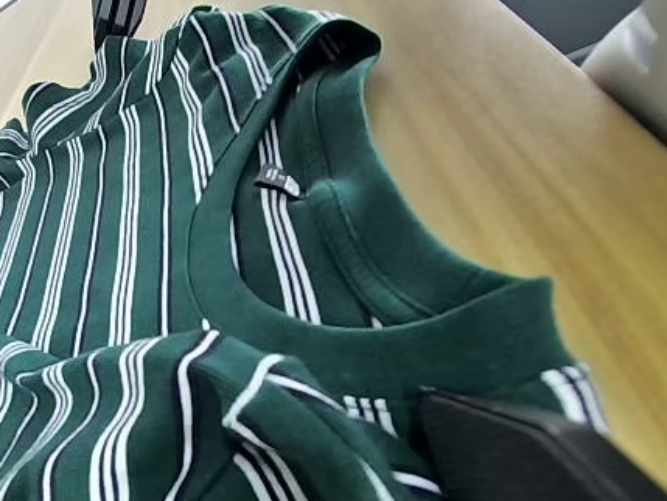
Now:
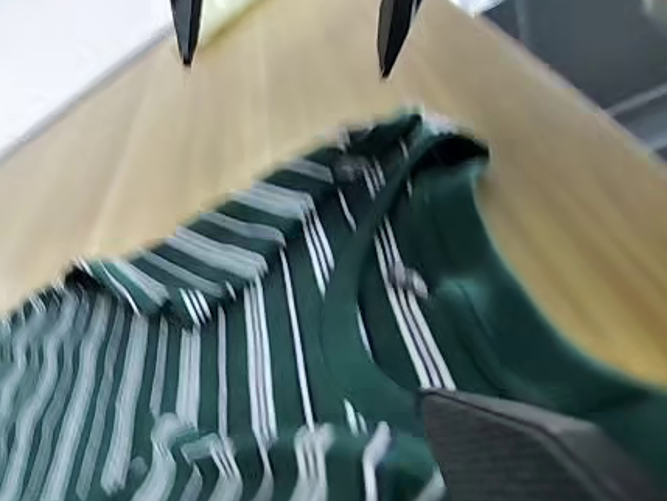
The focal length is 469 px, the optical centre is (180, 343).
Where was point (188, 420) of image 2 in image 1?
[41, 345]
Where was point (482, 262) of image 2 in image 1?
[359, 161]
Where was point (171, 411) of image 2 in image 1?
[27, 336]
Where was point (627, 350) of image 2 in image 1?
[494, 248]
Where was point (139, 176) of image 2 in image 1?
hidden
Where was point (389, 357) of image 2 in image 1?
[256, 270]
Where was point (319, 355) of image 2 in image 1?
[183, 269]
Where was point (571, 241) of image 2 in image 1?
[454, 137]
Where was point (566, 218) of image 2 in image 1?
[453, 113]
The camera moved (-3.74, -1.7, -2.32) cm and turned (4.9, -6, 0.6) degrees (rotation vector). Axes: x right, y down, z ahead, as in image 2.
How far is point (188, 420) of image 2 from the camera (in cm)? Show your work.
Match in image 1: (41, 345)
Lens distortion: small
Corrected for the turn = (41, 345) rotated by (-4.9, 6, -0.6) degrees = (93, 386)
Shift in x = 93 - 188 = -95 px
Pixels from centre = 93 - 180 = -87 px
Depth = (focal length * move right - pixels from centre * move ahead) / shift = (469 * (-3.74) - (-87) * (-2.32)) / (-95) = (-1754.06 - 201.84) / (-95) = -1955.9 / (-95) = 20.6 cm
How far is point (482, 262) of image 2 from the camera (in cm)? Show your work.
Match in image 1: (359, 161)
Lens distortion: small
Corrected for the turn = (359, 161) rotated by (-4.9, 6, -0.6) degrees = (410, 196)
Shift in x = 410 - 482 = -72 px
Pixels from centre = 410 - 180 = 230 px
Depth = (focal length * move right - pixels from centre * move ahead) / shift = (469 * (-3.74) - 230 * (-2.32)) / (-72) = (-1754.06 - (-533.6)) / (-72) = -1220.46 / (-72) = 17.0 cm
